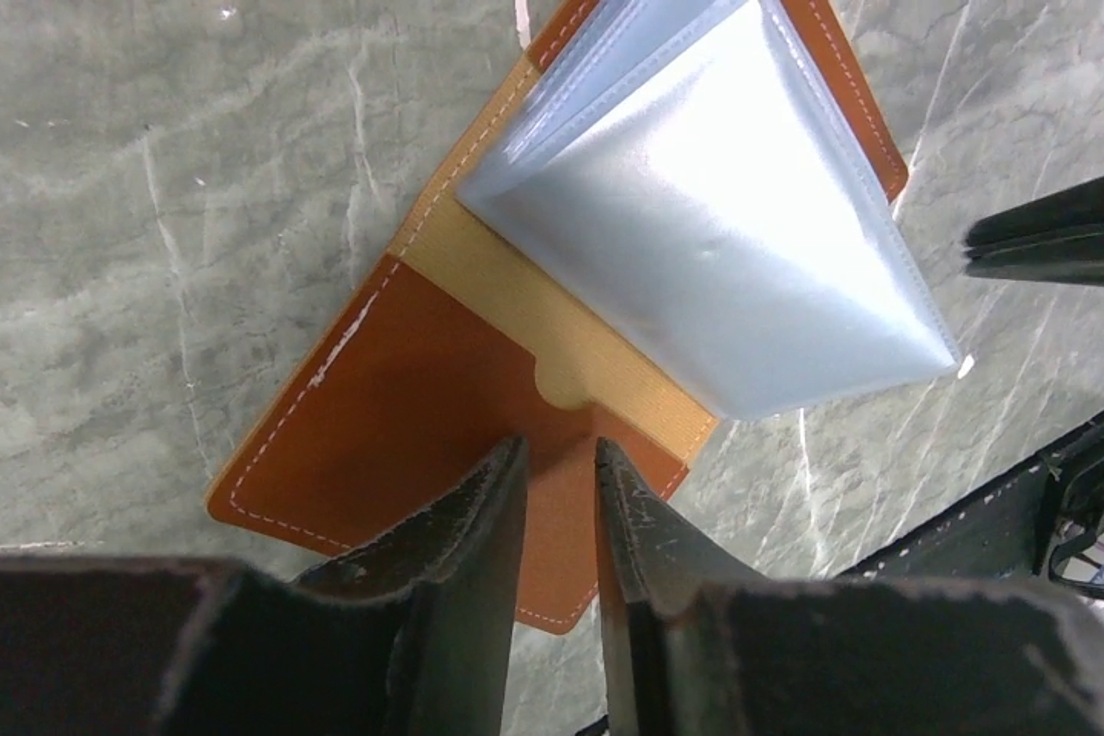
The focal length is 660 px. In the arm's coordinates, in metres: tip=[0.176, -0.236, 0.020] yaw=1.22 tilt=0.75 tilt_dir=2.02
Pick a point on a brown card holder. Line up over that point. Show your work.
Brown card holder: pixel (465, 356)
Spot straight below the gripper: (541, 434)
Error right in the picture ≈ -0.018 m
Error up in the picture ≈ 0.022 m
Picture right, in the arm's axes = (cos(yaw), sin(yaw)) = (cos(1.22), sin(1.22)) = (0.344, 0.939)
Picture up, in the arm's axes = (-sin(yaw), cos(yaw)) = (-0.939, 0.344)
Move = error right × picture right + error up × picture up = -0.018 × (0.344, 0.939) + 0.022 × (-0.939, 0.344) = (-0.027, -0.009) m
New position = tip + move = (0.176, -0.236) + (-0.027, -0.009) = (0.149, -0.245) m
Distance to move = √((-0.027)² + (-0.009)²) = 0.028 m
Already lined up (within 0.02 m)? 0.028 ≥ 0.02, so no
